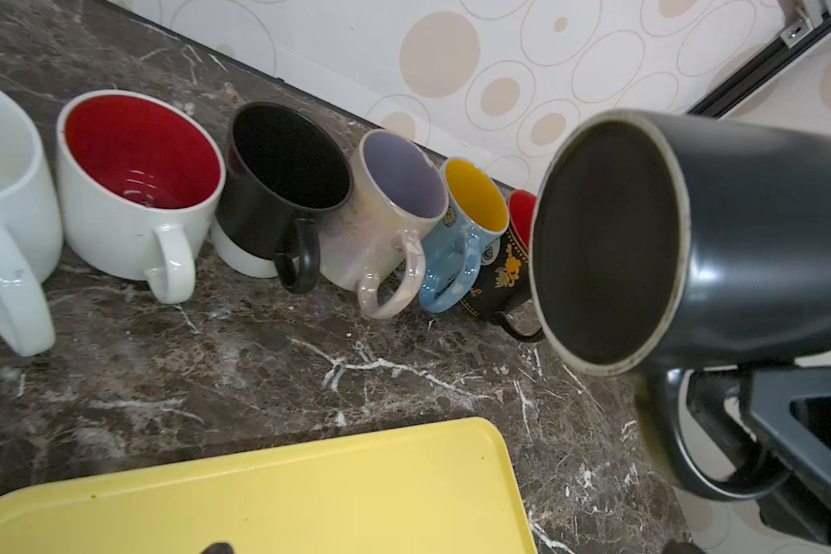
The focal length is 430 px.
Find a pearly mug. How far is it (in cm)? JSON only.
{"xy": [394, 212], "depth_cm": 32.7}
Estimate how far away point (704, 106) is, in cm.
69.7
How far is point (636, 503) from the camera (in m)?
0.560
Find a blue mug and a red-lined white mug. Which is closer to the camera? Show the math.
Blue mug: at (463, 238), depth ≈ 39.3 cm
Red-lined white mug: at (137, 166), depth ≈ 30.1 cm
Compare the depths: 30.1 < 39.3
Answer: red-lined white mug
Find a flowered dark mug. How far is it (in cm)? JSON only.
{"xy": [506, 271], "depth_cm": 45.8}
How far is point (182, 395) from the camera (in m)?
0.286
